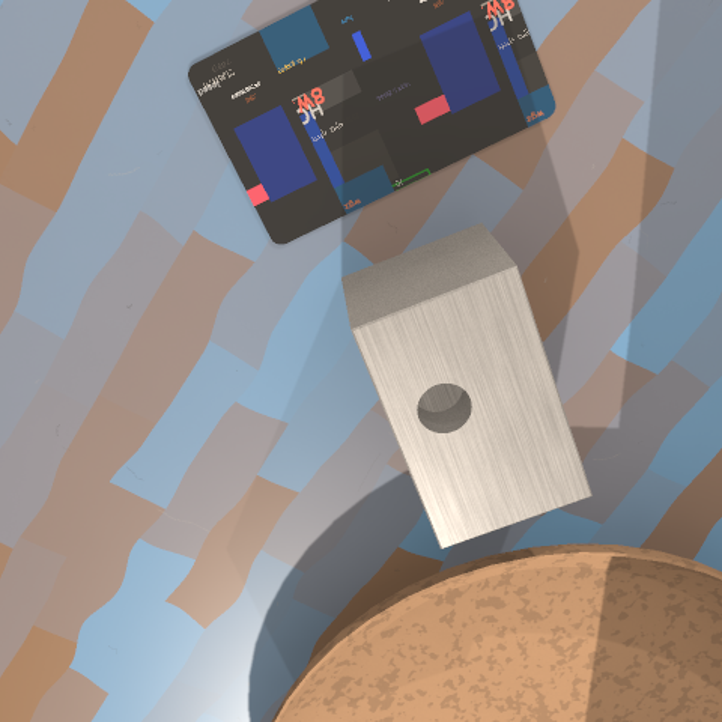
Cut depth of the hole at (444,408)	1.3 cm
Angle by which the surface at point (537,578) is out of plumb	90 degrees
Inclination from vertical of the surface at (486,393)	90 degrees
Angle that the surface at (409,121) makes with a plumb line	90 degrees
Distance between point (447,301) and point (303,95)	7.1 cm
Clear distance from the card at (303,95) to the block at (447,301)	1.6 cm
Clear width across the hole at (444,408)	1.4 cm
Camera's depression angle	68 degrees
